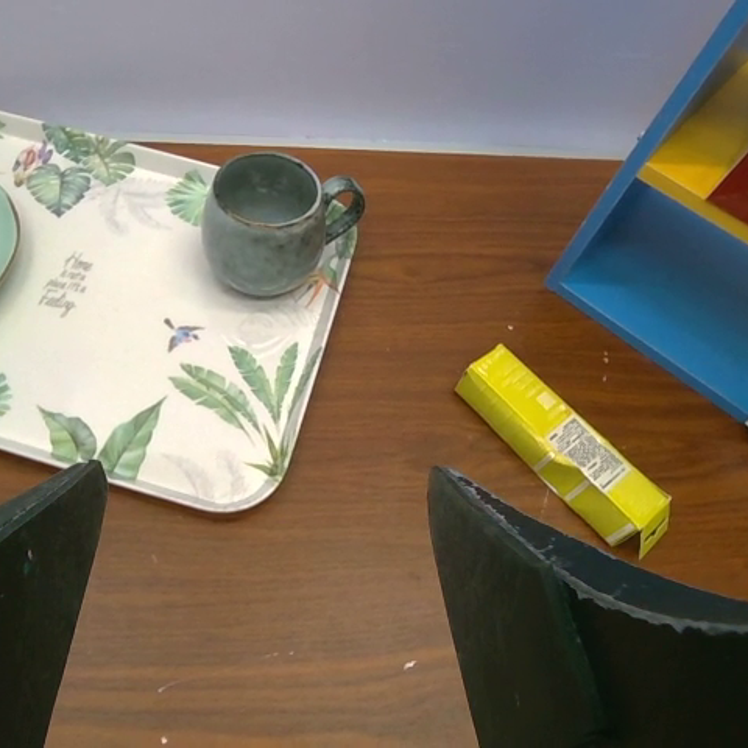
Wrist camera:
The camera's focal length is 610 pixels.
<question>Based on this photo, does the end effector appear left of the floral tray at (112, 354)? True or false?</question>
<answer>false</answer>
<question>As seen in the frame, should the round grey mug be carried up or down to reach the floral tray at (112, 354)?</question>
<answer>down</answer>
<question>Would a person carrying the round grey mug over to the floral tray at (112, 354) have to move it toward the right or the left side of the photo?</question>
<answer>left</answer>
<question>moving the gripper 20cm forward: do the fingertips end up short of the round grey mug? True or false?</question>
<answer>true</answer>
